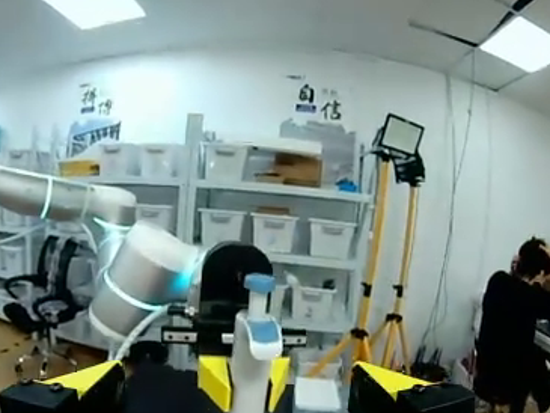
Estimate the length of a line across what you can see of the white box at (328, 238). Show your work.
True size ≈ 25.7 cm
Edge pixels: (310, 236), (351, 241)
Size in pixels = √((351 − 310)² + (241 − 236)²) = 41 px
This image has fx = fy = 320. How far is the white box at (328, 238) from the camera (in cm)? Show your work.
Depth = focal length × true size / size in pixels = 320 × 25.7 / 41 = 200.6 cm
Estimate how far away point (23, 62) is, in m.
2.306
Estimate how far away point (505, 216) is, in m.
2.126
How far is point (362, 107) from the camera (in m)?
2.221
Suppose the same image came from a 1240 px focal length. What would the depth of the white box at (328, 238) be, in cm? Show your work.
Depth = focal length × true size / size in pixels = 1240 × 25.7 / 41 = 777.3 cm
